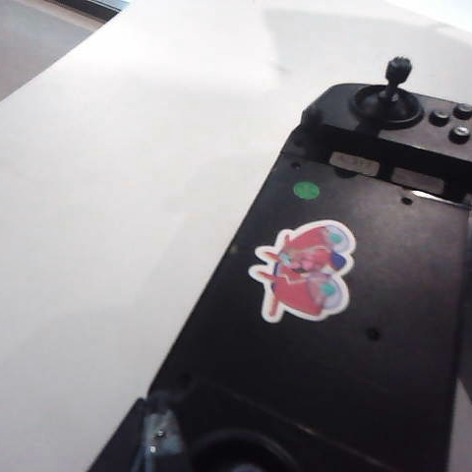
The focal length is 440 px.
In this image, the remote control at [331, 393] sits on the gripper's right.
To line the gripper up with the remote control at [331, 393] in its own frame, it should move 4.9 cm to the right and 2.4 cm down.
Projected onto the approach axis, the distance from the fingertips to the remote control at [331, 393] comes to 2.8 cm.
